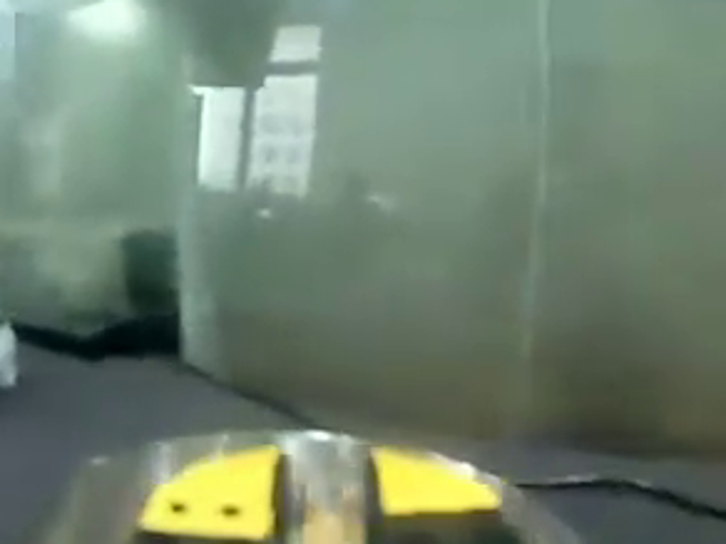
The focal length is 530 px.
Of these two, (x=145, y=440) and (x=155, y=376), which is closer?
(x=145, y=440)

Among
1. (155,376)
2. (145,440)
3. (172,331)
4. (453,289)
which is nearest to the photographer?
(145,440)

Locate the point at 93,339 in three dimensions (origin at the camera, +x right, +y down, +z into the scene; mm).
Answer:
(-317, 87, 560)

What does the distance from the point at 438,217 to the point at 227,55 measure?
311mm

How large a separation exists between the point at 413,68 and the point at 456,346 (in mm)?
265

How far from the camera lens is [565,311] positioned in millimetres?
434

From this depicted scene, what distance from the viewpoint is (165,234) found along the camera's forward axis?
63.0cm

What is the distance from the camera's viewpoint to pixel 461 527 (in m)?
0.07

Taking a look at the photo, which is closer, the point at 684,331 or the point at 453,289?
the point at 684,331

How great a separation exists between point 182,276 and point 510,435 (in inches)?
16.78

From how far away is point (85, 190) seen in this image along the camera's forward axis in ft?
2.30

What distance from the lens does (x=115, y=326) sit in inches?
24.04

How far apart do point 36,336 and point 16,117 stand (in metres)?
0.50

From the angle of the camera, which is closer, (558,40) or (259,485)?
(259,485)

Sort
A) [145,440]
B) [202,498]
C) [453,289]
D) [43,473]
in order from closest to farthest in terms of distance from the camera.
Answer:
[202,498], [43,473], [145,440], [453,289]

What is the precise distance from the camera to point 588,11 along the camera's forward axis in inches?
15.20

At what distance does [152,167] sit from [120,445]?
1.263ft

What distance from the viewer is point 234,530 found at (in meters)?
0.08

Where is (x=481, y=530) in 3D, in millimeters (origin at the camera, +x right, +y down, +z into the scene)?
(19, 41, 74)

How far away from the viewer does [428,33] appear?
0.45 metres

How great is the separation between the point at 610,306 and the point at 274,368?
1.193ft

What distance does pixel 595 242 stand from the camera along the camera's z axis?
1.362 ft

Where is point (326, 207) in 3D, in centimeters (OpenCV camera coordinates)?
(-3.6, -6.5, 52.6)
